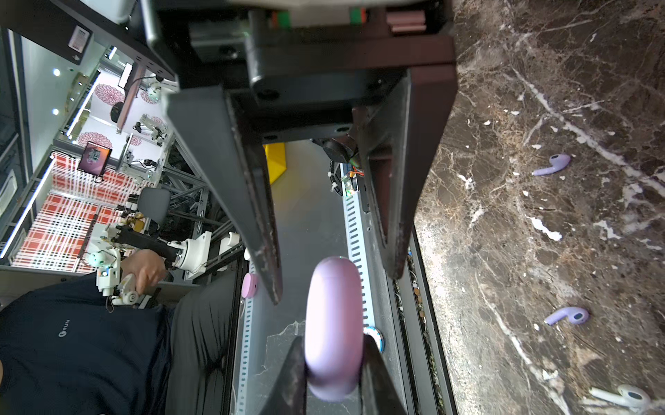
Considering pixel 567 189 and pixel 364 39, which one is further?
pixel 567 189

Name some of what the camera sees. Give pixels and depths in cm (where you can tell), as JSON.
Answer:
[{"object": "white earbud", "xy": [626, 396]}, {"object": "case", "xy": [334, 324], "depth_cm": 7.7}]

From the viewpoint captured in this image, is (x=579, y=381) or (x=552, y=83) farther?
(x=552, y=83)

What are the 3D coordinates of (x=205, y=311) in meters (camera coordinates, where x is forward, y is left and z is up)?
(0.812, 0.434, -0.318)

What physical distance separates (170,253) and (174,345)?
348 mm

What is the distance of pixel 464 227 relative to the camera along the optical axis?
1.014 feet

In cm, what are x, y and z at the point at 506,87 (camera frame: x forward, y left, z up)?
(31.8, -24.2, 16.1)

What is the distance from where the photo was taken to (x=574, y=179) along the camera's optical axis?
246mm

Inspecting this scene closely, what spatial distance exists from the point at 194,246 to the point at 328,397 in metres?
0.948

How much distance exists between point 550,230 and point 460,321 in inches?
5.33

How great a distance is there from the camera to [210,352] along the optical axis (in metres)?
0.809

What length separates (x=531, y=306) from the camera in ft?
0.799

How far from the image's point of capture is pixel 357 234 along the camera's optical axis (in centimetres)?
43.0

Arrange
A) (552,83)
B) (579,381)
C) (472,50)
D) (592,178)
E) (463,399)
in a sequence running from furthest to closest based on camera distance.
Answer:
(472,50) > (552,83) > (463,399) > (592,178) > (579,381)

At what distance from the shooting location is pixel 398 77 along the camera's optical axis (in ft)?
0.272

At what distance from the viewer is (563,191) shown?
24.9cm

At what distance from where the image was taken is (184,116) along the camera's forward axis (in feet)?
0.236

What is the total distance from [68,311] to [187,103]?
1.085m
